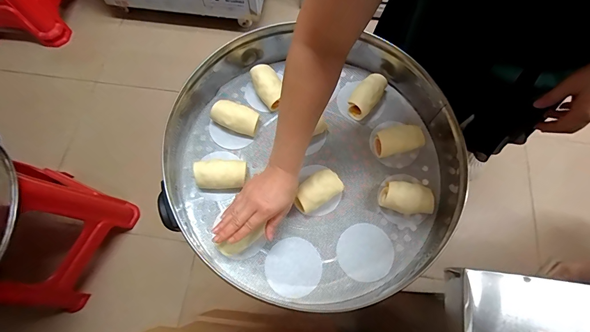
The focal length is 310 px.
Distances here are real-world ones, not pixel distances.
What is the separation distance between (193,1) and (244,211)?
112.1 centimetres

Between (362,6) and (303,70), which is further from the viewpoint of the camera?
(303,70)

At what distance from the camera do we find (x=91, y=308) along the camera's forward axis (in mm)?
1033

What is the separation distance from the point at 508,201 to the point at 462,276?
41.10 inches

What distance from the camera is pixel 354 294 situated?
53.1 cm

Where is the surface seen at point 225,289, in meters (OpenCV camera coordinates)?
(-0.238, 0.425, 1.067)

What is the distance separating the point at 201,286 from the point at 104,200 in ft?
1.425

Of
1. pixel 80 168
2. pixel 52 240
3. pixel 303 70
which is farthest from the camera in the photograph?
pixel 80 168

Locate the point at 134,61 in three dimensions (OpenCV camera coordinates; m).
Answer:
(-0.712, -0.466, 1.375)

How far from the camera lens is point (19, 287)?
80.7cm

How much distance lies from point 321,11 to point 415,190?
34.9 centimetres

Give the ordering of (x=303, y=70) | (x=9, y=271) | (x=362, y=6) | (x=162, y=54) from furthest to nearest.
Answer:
1. (x=162, y=54)
2. (x=9, y=271)
3. (x=303, y=70)
4. (x=362, y=6)

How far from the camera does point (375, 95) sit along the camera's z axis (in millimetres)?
619

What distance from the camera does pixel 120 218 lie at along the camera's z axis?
106.4 cm

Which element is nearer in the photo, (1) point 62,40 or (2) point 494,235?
(2) point 494,235

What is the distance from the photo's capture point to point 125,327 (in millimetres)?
1049

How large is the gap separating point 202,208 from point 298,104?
0.272 metres

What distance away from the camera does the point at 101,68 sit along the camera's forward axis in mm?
1380

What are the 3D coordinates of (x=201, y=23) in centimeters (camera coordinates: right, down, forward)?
(-40.6, -62.0, 134.5)

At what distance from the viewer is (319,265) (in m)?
0.549

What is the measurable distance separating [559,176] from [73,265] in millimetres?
1910

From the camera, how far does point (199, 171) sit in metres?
0.556
